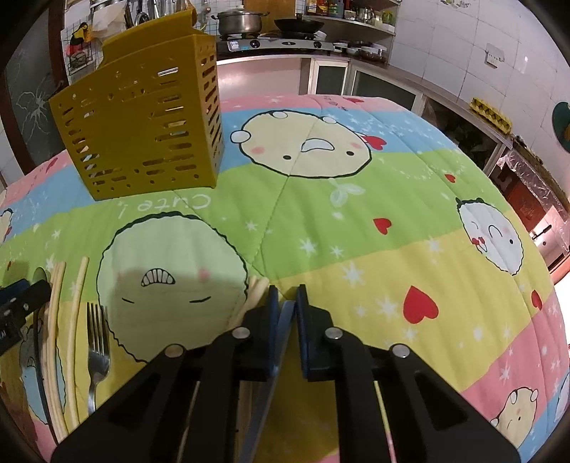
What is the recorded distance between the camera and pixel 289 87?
3.632 feet

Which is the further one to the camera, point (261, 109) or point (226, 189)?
point (261, 109)

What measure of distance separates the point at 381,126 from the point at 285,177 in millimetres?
185

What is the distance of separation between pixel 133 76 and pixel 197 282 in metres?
0.15

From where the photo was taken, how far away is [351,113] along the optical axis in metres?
0.28

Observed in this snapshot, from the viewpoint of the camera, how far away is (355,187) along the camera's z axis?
0.18 meters

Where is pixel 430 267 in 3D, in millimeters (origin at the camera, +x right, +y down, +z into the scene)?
(104, 24, 132)

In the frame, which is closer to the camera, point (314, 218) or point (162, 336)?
point (162, 336)

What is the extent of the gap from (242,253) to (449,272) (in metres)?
0.15

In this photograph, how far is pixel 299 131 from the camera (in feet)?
0.76

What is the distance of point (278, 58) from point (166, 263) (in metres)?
1.24

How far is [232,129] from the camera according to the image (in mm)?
238

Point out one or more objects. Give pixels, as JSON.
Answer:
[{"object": "thin blue-grey flat utensil", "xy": [281, 331]}, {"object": "pot", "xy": [240, 19]}]

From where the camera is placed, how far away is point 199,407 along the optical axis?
3.9 cm

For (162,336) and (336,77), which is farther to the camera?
(336,77)

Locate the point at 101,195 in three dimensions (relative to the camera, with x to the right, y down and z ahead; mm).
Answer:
(-196, -41, 170)

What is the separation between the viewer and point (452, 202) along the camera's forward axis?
0.17 m

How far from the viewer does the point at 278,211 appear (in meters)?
0.16
